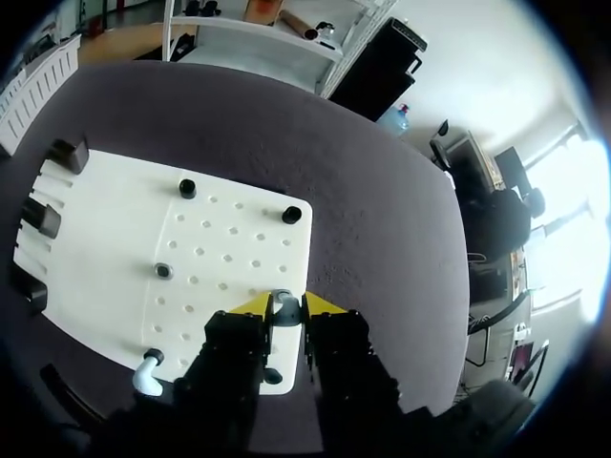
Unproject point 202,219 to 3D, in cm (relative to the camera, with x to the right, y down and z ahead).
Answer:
(-6.4, -0.2, 13.3)

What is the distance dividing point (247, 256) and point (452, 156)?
256.9cm

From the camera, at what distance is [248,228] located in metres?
0.145

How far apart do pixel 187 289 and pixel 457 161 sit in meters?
2.672

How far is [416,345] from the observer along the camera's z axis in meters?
0.175

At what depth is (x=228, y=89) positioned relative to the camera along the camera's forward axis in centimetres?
19.5

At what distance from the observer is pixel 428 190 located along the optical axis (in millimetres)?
286

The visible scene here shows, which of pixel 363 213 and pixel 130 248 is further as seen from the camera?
pixel 363 213

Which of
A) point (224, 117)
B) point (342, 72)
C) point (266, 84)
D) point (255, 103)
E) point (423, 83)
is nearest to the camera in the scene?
point (224, 117)

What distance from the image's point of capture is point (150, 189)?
0.123 meters

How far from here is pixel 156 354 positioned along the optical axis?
0.084 meters

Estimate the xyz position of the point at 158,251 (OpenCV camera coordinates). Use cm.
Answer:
(-9.2, 2.0, 11.4)

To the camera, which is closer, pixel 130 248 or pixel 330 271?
pixel 130 248

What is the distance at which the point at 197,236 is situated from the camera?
0.421 feet

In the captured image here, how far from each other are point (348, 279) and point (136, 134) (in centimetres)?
24.2

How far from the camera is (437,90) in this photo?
3.871 ft
